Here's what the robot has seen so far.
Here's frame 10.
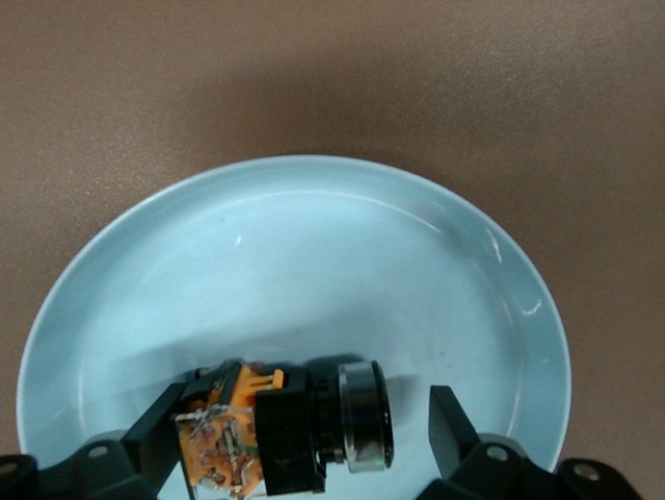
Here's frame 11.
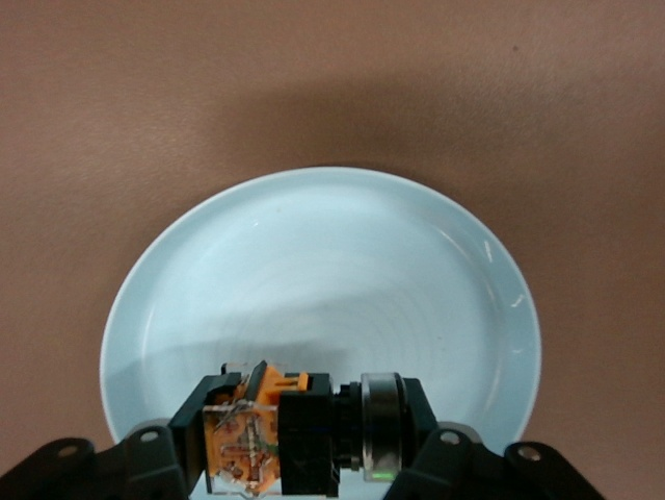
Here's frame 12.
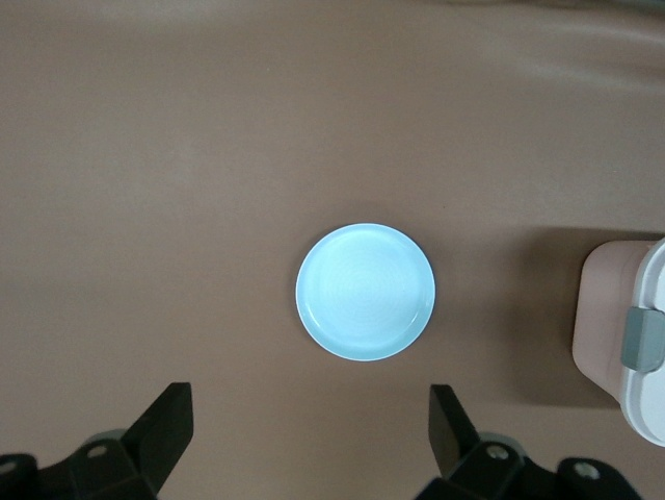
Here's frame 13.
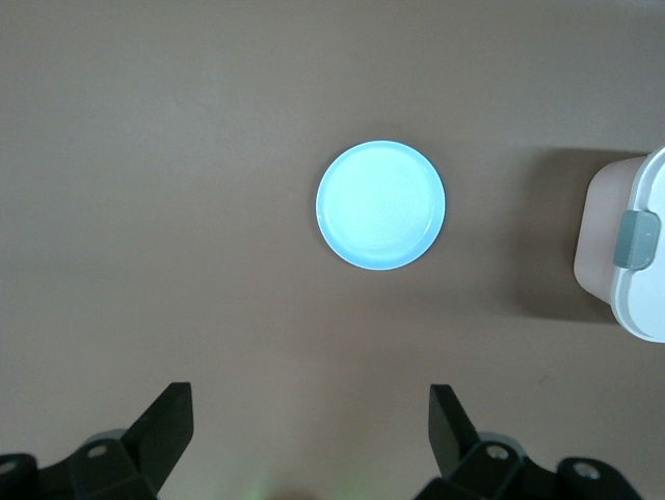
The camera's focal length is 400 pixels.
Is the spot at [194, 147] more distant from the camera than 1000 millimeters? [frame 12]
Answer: no
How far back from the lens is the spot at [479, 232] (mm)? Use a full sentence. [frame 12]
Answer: Along the camera's viewing axis, the spot at [479, 232] is 553 millimeters out.
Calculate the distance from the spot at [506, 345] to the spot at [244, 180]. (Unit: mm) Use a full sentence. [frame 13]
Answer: Taking depth into account, the spot at [506, 345] and the spot at [244, 180] are 479 millimeters apart.
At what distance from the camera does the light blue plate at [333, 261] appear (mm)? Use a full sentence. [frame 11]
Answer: The light blue plate at [333, 261] is at a depth of 167 millimeters.
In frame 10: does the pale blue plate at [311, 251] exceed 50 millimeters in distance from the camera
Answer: yes
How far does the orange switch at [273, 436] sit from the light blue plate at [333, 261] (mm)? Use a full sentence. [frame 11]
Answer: As the crow flies, the light blue plate at [333, 261] to the orange switch at [273, 436] is 71 millimeters.
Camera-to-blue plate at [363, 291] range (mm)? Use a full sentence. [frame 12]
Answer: Relative to the camera, the blue plate at [363, 291] sits at a depth of 550 millimeters.
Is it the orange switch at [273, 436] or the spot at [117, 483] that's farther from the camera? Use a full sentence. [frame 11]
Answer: Of the orange switch at [273, 436] and the spot at [117, 483], the camera is farther from the orange switch at [273, 436].
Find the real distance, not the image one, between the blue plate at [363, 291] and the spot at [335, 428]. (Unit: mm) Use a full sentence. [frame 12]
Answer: Between the blue plate at [363, 291] and the spot at [335, 428], the distance is 203 millimeters.
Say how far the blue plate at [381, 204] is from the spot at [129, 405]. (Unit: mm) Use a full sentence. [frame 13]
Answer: The blue plate at [381, 204] and the spot at [129, 405] sit about 533 millimeters from each other.
